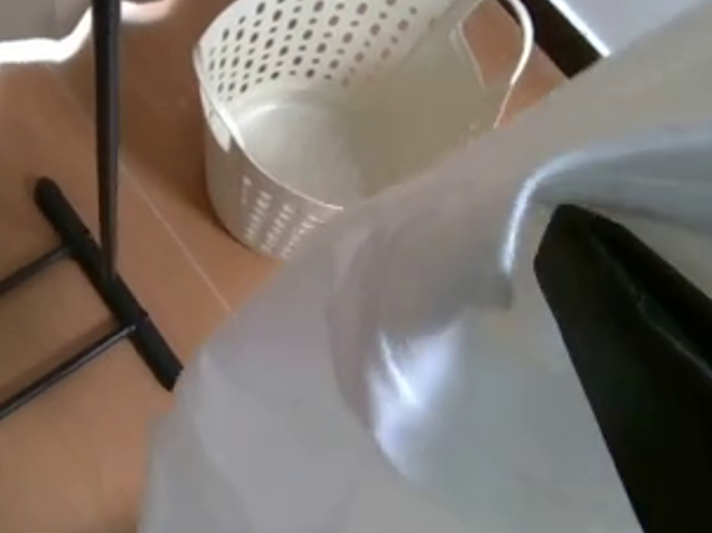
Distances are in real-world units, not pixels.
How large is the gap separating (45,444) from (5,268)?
28.6 centimetres

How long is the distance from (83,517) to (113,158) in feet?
1.857

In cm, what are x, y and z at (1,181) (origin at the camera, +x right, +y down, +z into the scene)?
(-58.5, -14.2, 119.6)

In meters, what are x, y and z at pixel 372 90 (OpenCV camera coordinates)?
(0.021, -0.298, 1.329)

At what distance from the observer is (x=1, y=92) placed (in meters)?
1.251

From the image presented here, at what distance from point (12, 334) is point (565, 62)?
3.754 ft

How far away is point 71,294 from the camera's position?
1169mm

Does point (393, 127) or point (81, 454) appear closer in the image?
point (81, 454)

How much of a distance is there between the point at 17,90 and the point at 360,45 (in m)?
0.591

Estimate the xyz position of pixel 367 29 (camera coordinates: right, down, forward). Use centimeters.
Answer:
(1.3, -37.5, 124.4)

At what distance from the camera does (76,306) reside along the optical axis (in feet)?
3.816

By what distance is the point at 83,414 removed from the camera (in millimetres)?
1111

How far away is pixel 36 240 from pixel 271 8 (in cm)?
51.6

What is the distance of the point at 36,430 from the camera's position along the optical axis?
1.082m

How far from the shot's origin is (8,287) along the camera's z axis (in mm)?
1129

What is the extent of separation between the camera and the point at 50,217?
3.901 feet

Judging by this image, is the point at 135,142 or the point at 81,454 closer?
the point at 81,454

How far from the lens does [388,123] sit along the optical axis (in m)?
1.323

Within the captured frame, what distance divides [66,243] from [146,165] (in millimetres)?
200

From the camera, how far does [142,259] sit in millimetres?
1219
